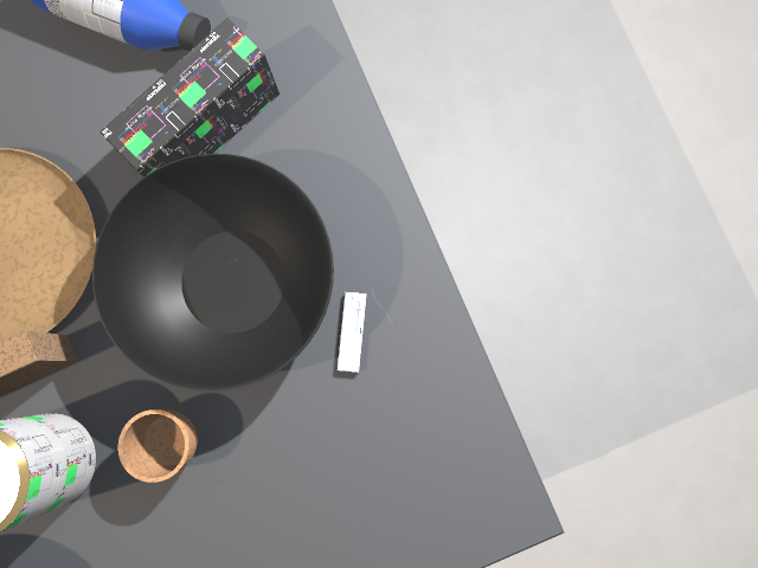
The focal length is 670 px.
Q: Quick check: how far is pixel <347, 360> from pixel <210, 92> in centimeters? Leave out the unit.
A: 23
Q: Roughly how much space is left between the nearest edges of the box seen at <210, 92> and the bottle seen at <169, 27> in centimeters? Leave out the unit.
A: 2
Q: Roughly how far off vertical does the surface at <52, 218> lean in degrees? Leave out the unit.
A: 90
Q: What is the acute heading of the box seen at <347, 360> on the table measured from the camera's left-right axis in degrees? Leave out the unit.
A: 85
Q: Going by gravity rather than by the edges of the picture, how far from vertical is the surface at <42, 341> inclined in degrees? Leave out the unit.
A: 0
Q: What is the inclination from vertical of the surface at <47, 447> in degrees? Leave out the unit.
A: 0
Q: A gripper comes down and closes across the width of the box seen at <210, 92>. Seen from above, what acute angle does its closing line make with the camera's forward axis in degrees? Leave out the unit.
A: 44
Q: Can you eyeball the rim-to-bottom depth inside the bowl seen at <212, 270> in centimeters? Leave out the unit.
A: 7
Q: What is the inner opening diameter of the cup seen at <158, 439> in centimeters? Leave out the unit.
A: 5
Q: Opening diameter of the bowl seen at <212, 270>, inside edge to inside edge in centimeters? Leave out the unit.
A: 17
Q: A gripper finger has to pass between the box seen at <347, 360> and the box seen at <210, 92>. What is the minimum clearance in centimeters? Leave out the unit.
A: 16
